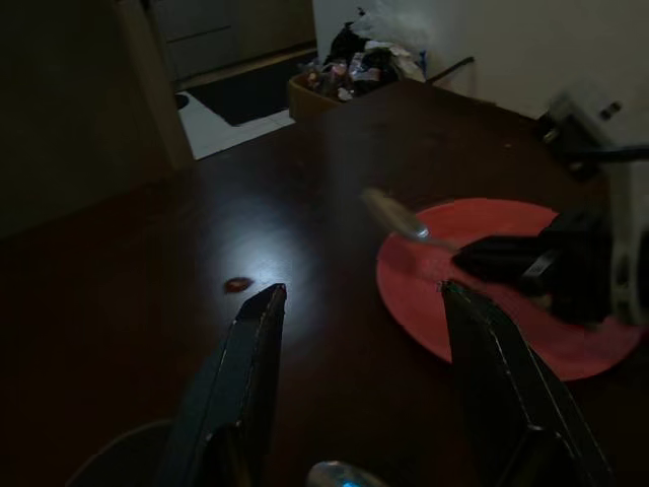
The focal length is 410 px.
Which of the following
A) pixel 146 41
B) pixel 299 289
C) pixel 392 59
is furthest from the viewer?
pixel 392 59

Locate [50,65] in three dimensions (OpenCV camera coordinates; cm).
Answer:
(-56.3, -35.5, 82.7)

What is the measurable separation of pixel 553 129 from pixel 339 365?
20.8 cm

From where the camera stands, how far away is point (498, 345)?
79 mm

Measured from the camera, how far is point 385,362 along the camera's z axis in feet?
0.993

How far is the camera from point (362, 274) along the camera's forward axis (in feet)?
1.243

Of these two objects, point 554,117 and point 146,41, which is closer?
point 554,117

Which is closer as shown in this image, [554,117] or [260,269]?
[554,117]

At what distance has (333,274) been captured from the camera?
0.383 metres

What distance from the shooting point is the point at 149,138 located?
3.079 ft

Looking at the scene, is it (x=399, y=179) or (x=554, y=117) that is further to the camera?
(x=399, y=179)

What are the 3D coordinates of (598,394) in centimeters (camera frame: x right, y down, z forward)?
(17.7, 10.0, 26.5)

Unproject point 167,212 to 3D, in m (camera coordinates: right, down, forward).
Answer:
(-0.191, -0.033, 0.488)

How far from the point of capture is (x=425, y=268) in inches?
14.83

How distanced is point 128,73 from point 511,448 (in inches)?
39.65

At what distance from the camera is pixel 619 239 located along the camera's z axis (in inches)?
8.99

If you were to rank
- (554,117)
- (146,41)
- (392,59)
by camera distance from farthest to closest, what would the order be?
(392,59) → (146,41) → (554,117)

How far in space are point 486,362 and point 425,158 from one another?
19.03 inches

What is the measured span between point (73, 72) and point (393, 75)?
1.018 metres

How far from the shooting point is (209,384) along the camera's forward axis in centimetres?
7.3

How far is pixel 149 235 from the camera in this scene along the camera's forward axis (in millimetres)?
455

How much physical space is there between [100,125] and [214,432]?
99.3cm

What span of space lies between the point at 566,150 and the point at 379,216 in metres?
0.205
